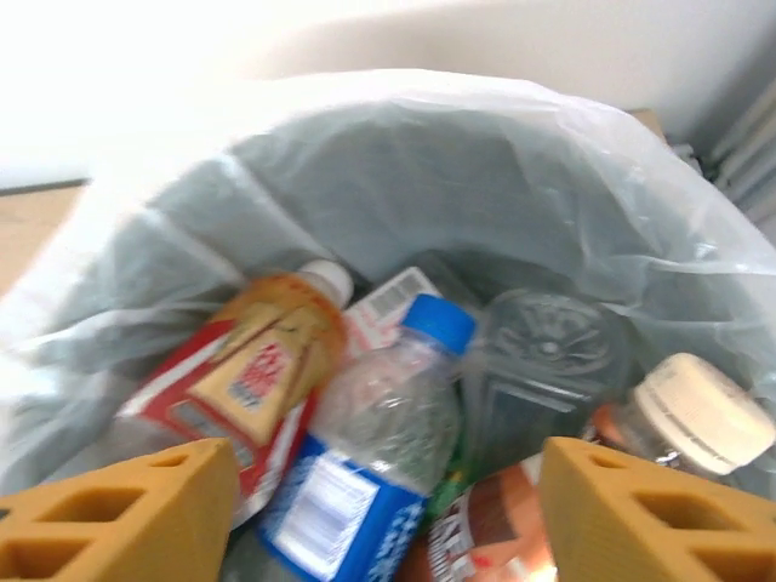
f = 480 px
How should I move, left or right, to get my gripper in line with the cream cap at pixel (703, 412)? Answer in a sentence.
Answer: Relative to the end effector, the cream cap at pixel (703, 412) falls on the right.
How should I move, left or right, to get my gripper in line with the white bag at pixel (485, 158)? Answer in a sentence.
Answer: Relative to the end effector, the white bag at pixel (485, 158) falls on the right.
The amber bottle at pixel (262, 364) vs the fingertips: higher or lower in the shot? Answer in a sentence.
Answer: In the shot, the amber bottle at pixel (262, 364) appears higher than the fingertips.
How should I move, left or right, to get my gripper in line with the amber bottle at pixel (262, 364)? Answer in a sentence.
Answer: Relative to the end effector, the amber bottle at pixel (262, 364) falls on the left.
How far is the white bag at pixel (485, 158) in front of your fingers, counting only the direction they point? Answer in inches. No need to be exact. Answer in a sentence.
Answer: The white bag at pixel (485, 158) lies ahead of the gripper tips, along the gripper axis, by 5 inches.
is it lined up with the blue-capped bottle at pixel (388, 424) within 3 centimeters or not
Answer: no
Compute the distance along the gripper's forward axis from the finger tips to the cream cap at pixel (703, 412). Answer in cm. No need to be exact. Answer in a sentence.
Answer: The approach depth from the fingertips to the cream cap at pixel (703, 412) is about 3 centimeters.
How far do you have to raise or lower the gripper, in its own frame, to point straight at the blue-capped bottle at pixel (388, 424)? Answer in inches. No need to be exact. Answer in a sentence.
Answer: The gripper's vertical error to the blue-capped bottle at pixel (388, 424), expressed in its own frame, is 2 inches down.
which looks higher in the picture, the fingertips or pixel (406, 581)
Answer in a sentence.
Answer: In the picture, the fingertips appear higher than pixel (406, 581).
